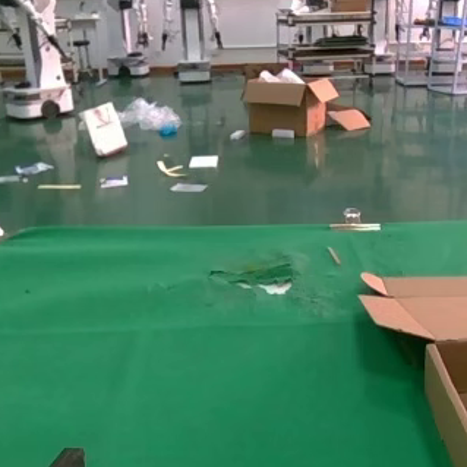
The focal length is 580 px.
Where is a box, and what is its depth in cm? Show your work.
Pixel: (278, 106)
Edges: (249, 108), (325, 107)
Size in the image = √((325 − 249)² + (108 − 107)²) = 76 px
Physical size ≈ 54.5 cm
Depth = focal length × physical size / size in the image = 580 × 54.5 / 76 = 415.9 cm
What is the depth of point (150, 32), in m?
5.846
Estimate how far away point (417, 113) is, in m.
4.628
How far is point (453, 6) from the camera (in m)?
5.051
